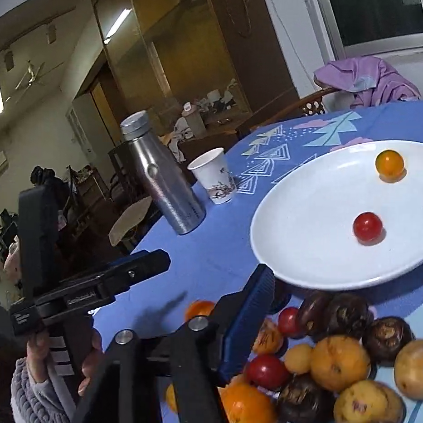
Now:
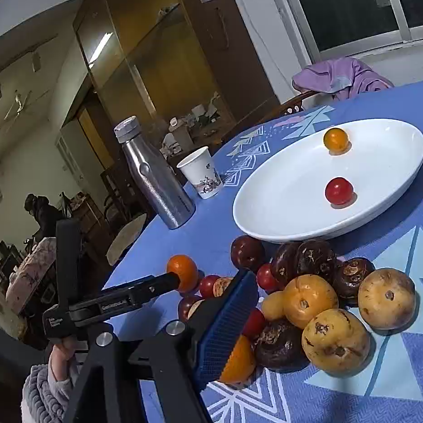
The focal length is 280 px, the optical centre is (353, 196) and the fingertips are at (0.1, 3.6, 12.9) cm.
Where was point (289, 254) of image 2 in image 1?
[318, 307]
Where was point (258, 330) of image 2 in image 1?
[281, 384]
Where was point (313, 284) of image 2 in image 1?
[347, 348]
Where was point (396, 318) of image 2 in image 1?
out of view
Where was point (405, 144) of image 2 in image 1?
out of view
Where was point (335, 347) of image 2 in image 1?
[371, 422]
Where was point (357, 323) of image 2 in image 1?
[394, 398]
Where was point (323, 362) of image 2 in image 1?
out of view
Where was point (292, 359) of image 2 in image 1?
[318, 419]
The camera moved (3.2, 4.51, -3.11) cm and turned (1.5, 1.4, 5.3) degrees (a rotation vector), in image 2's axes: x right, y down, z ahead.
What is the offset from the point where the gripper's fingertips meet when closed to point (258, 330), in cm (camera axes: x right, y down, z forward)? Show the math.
Same point in image 1: (281, 384)
Lens distortion: too large to triangulate
Estimated depth: about 20.4 cm
Right of the camera: about -7.9 cm
Down from the camera: about 11.2 cm
From the fingertips = (right, down, depth) - fingertips = (-7.9, 11.2, 20.4) - (0.1, 3.6, 12.9) = (-8.0, 7.6, 7.5) cm
Between the fingers? no
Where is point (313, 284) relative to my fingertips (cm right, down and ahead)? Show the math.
Same point in image 1: (347, 348)
Lens distortion: too large to triangulate
Estimated depth: about 20.0 cm
Right of the camera: about -3.0 cm
Down from the camera: about 6.6 cm
From the fingertips = (right, down, depth) - fingertips = (-3.0, 6.6, 20.0) - (0.1, 3.6, 12.9) = (-3.1, 3.0, 7.1) cm
Between the fingers? no
